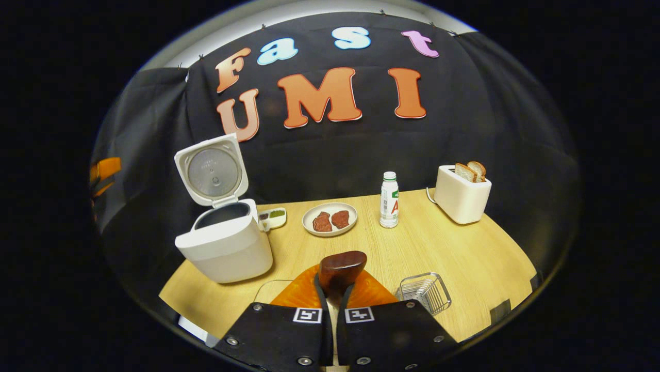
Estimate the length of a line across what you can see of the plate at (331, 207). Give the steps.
True size ≈ 20.5 cm
Opposite edges: (303, 225), (356, 214)
Apparent size = √((356 - 303)² + (225 - 214)²) = 54 px
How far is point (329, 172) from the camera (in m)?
0.81
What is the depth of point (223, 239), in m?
0.26
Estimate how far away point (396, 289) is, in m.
0.28
